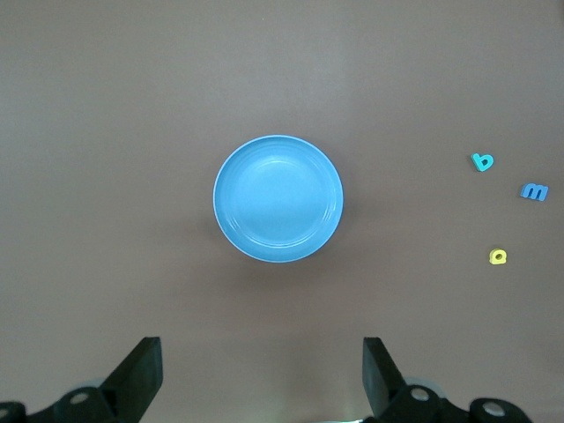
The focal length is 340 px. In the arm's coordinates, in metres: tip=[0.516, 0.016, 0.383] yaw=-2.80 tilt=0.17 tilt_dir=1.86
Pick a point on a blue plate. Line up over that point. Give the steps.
Blue plate: at (278, 189)
Where the gripper would land: (280, 193)
Offset right in the picture ≈ -0.001 m
Offset up in the picture ≈ 0.007 m
Picture right, in the arm's axes = (cos(yaw), sin(yaw)) = (cos(-2.80), sin(-2.80)) = (-0.942, -0.335)
Picture up, in the arm's axes = (-sin(yaw), cos(yaw)) = (0.335, -0.942)
Move = offset right × picture right + offset up × picture up = -0.001 × (-0.942, -0.335) + 0.007 × (0.335, -0.942) = (0.003, -0.006) m
Goal = tip + move = (0.516, 0.016) + (0.003, -0.006) = (0.519, 0.010) m
Distance to move = √(0.003² + (-0.006)²) = 0.007 m
Already lined up (within 0.02 m)? 0.007 < 0.02, so yes
